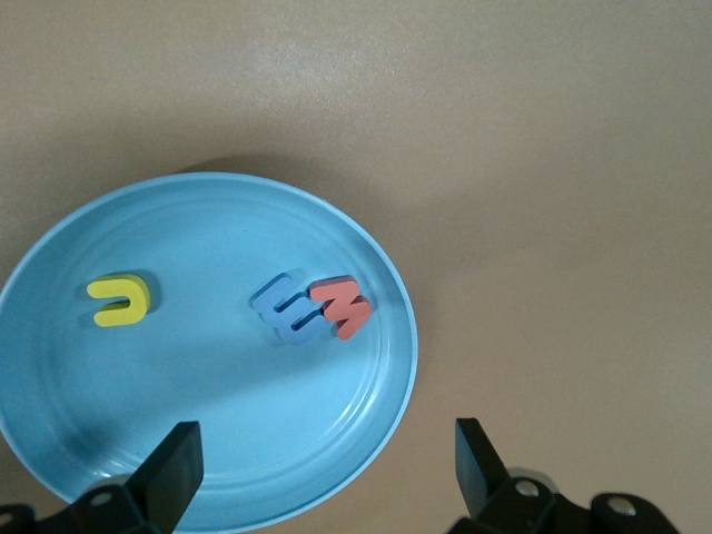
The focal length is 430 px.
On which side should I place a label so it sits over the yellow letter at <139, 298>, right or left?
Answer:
left
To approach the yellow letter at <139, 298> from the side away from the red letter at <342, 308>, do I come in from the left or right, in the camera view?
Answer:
left
